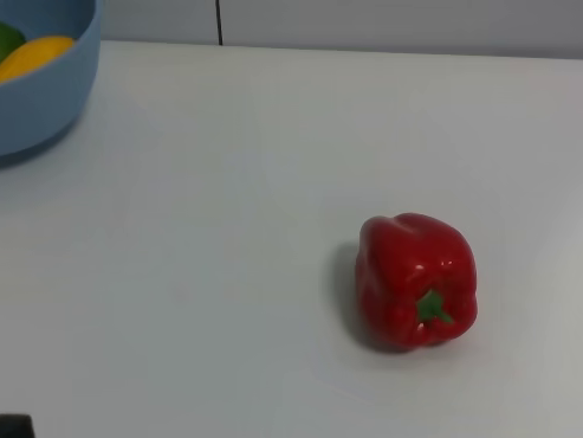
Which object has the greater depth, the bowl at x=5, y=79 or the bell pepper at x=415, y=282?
The bowl.
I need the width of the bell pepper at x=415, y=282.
~76 mm.
